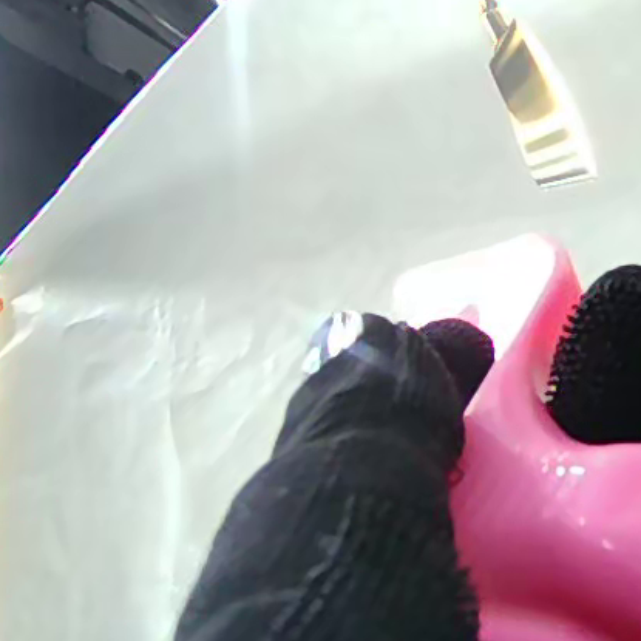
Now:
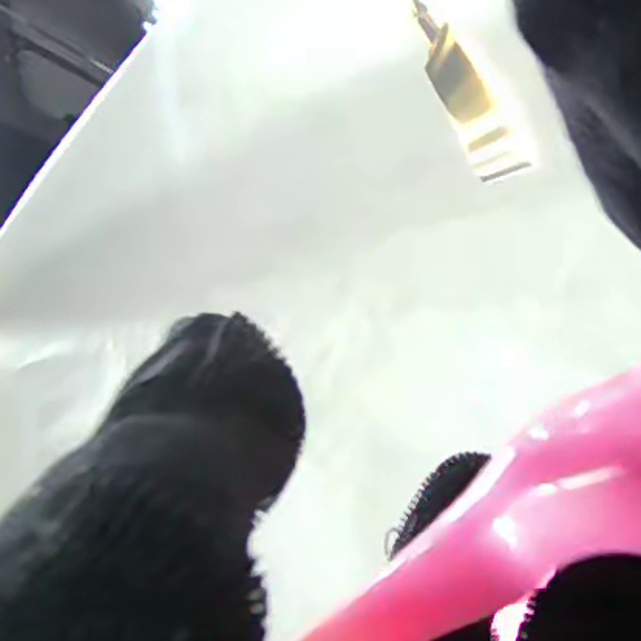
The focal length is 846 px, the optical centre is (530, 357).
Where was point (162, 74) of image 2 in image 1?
[234, 47]
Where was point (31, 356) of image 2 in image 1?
[79, 315]
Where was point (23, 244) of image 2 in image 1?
[81, 203]
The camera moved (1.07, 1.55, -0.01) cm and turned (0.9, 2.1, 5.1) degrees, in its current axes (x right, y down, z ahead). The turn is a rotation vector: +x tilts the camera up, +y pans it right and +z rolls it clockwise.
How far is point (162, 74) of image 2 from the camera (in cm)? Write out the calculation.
Same point in image 1: (234, 47)
Lens distortion: small
Without the rotation = (234, 47) rotated by (-0.9, -2.1, -5.1) degrees = (174, 87)
Shift in y = 87 − 74 = 13 px
Pixels from centre = 87 − 357 = -270 px
Depth = (focal length × move down − pixels from centre × move ahead) / shift = (846 × 1.55 − (-270) × (-0.01)) / 13 = (1311.3 − 2.7) / 13 = 1308.6 / 13 = 100.7 cm
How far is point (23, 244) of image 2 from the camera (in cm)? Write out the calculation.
Same point in image 1: (81, 203)
Lens distortion: small
Without the rotation = (81, 203) rotated by (-0.9, -2.1, -5.1) degrees = (30, 256)
Shift in y = 256 − 244 = 12 px
Pixels from centre = 256 − 357 = -101 px
Depth = (focal length × move down − pixels from centre × move ahead) / shift = (846 × 1.55 − (-101) × (-0.01)) / 12 = (1311.3 − 1.01) / 12 = 1310.29 / 12 = 109.2 cm
